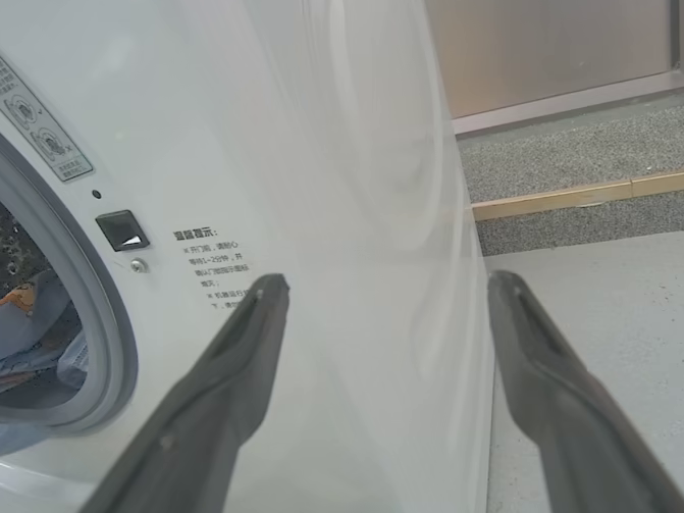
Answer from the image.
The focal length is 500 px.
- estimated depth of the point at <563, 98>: 106 centimeters.
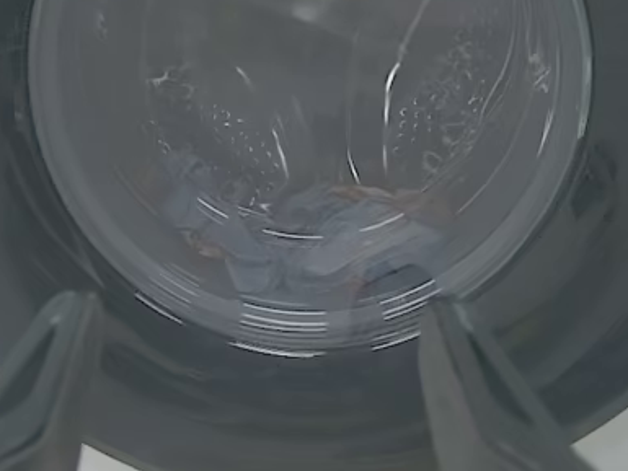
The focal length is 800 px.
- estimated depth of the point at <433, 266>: 49 centimeters.
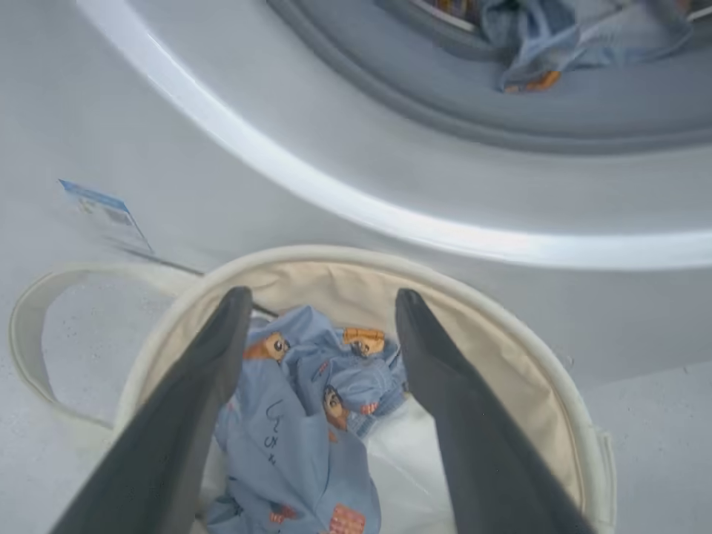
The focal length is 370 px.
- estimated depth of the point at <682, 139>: 17 centimeters.
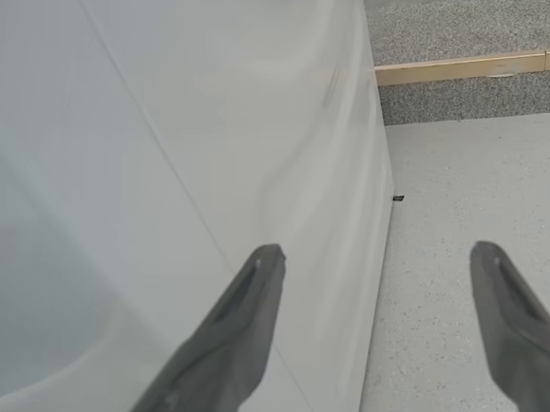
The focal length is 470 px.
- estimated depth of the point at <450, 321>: 52 centimeters.
